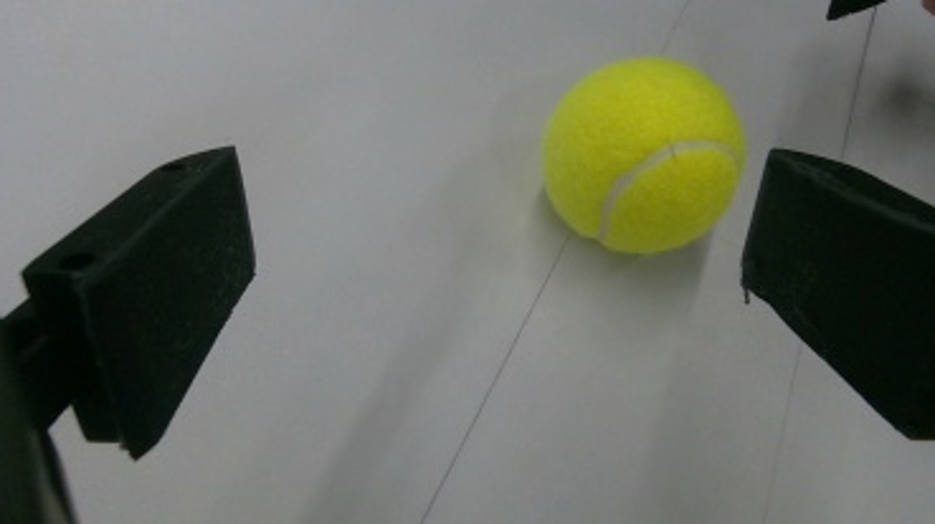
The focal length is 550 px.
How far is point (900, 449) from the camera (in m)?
0.18
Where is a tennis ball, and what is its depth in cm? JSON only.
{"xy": [644, 132], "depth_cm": 16.1}
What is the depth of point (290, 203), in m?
0.20
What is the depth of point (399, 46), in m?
0.25
